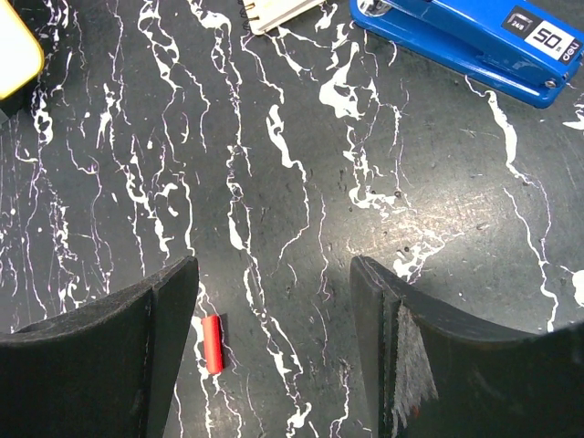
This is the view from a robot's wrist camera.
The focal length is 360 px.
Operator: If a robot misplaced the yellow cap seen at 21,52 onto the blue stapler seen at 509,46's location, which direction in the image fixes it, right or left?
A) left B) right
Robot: A) left
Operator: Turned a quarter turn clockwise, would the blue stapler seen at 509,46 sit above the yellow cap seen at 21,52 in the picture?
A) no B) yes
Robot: A) no
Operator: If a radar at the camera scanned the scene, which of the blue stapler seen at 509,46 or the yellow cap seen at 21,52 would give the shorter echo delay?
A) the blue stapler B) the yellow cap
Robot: A) the blue stapler
